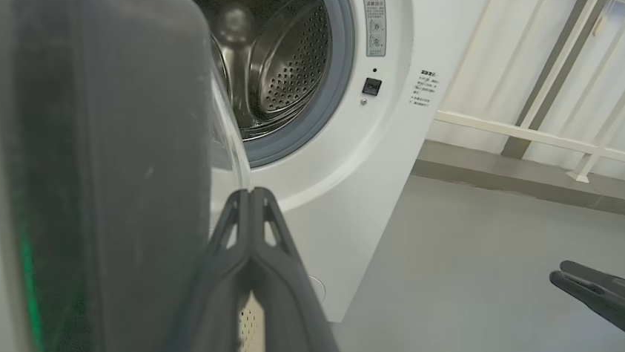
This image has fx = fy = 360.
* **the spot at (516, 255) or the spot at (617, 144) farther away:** the spot at (617, 144)
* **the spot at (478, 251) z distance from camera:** 111 centimeters
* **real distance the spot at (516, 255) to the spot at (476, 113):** 60 centimeters
